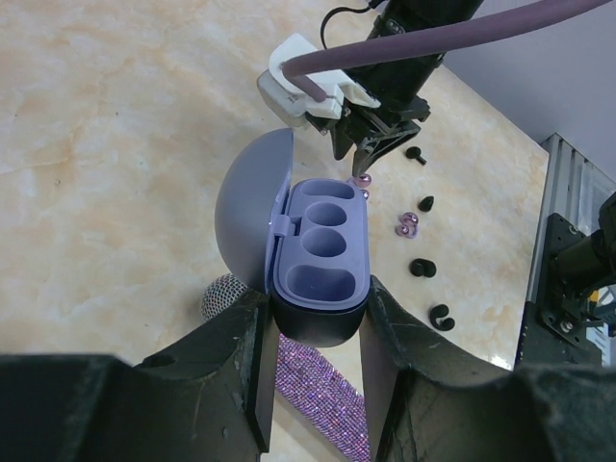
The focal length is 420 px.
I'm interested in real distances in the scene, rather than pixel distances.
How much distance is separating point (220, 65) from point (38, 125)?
0.639 ft

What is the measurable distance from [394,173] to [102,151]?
1.012 ft

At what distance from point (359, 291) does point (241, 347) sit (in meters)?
0.039

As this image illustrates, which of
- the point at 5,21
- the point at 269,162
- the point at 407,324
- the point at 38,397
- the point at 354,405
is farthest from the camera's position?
the point at 5,21

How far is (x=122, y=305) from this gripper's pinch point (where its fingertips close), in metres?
0.205

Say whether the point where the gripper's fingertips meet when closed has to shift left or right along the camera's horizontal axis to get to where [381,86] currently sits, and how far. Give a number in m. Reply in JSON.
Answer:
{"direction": "right", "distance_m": 0.051}

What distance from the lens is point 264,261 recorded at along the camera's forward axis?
0.109 metres

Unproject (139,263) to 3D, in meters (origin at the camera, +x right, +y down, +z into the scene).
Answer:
(-0.128, 0.025, 0.318)

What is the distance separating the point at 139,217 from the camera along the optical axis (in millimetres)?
335

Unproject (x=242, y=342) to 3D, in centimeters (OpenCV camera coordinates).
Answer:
(-1.3, 2.3, 8.5)

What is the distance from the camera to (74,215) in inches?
12.36

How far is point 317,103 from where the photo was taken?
0.261 m

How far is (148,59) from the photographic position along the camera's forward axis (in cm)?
41.5

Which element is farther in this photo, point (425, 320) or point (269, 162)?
point (425, 320)

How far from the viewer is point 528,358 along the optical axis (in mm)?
441

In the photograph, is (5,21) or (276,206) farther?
(5,21)

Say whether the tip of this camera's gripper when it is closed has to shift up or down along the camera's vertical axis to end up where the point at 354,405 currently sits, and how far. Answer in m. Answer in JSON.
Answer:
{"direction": "down", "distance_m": 0.107}

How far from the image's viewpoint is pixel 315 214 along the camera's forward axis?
0.135m

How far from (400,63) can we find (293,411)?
0.267 metres

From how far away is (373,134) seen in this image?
306 mm

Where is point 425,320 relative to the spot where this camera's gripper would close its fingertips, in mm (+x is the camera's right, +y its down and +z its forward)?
(113, 69, 258)

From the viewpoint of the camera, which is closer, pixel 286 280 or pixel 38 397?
pixel 38 397

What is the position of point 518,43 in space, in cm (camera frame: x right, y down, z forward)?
(34.0, -30.3, 65.9)

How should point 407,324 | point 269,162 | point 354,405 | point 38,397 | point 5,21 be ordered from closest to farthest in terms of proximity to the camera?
point 38,397, point 407,324, point 269,162, point 354,405, point 5,21

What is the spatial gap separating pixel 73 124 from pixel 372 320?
343 millimetres

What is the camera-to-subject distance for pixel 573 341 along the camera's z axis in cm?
47.3

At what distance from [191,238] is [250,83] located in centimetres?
20.7
